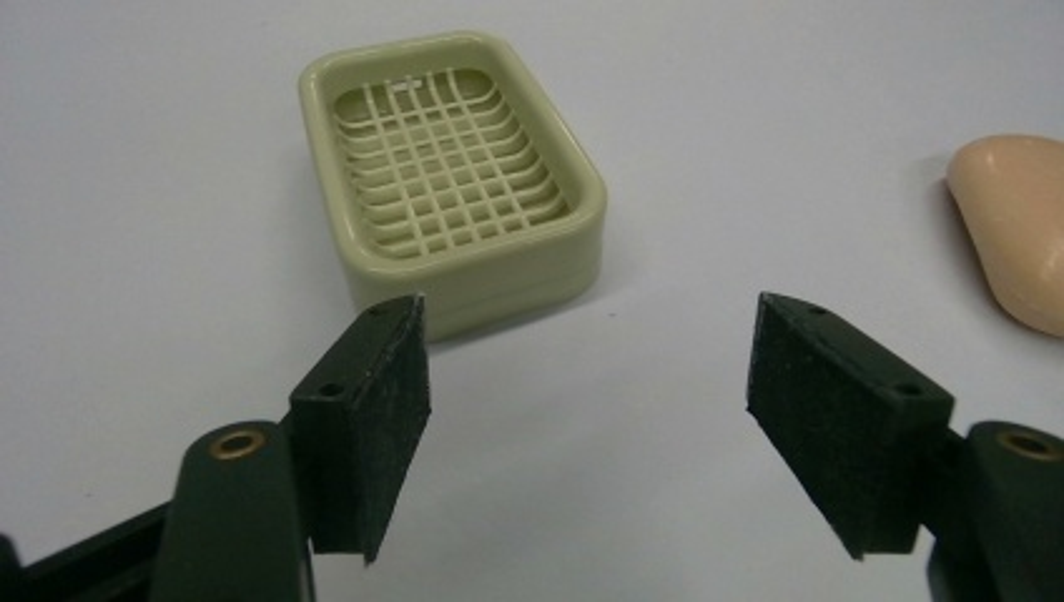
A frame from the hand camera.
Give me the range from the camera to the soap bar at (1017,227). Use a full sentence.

From the lens, the soap bar at (1017,227) is about 18.3 cm away.

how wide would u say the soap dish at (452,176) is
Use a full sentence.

The estimated width of the soap dish at (452,176) is 8.3 cm.

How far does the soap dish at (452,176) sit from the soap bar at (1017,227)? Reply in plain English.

Straight-line distance, the soap bar at (1017,227) to the soap dish at (452,176): 19.4 cm.

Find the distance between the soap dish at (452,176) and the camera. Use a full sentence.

From the viewpoint of this photo, the soap dish at (452,176) is 19.7 cm away.

